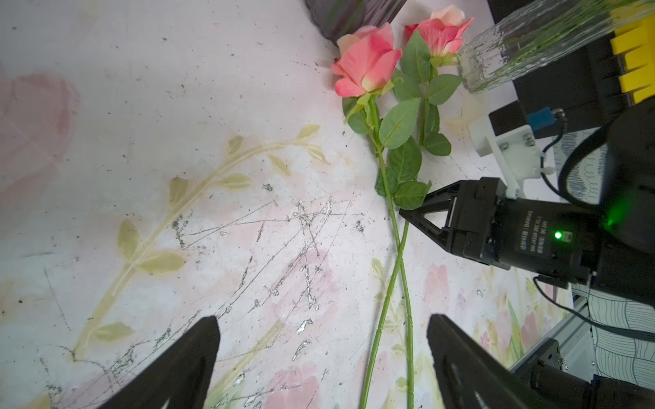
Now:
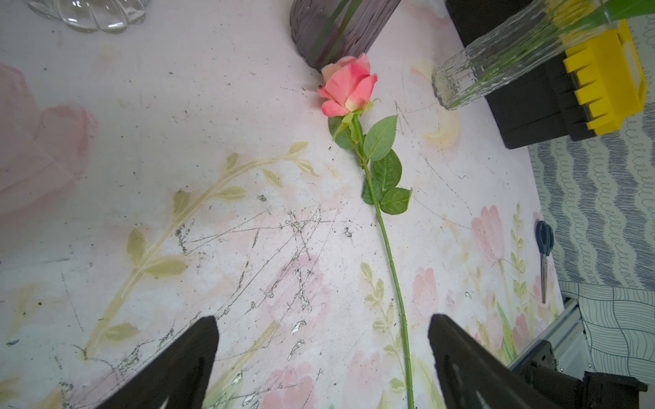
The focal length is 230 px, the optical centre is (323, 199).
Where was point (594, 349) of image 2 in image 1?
[599, 348]
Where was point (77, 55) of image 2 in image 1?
[53, 12]
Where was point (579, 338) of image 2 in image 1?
[586, 336]
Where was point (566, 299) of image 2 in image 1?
[576, 296]
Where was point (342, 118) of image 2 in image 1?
[357, 99]
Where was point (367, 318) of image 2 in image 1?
[376, 316]
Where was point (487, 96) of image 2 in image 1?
[516, 80]
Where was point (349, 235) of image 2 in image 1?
[361, 229]
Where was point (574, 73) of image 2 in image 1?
[622, 55]
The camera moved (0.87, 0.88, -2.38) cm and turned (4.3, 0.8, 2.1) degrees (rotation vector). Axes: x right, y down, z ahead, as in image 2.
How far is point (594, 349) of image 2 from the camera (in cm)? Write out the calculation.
Same point in image 1: (599, 348)
Lens distortion: small, but non-square pixels can throw off triangulation
Depth ≈ 56.1 cm
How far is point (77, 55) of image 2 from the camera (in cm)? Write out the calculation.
Same point in image 1: (53, 12)
Lens distortion: small, but non-square pixels can throw off triangulation
Depth ≈ 18.4 cm
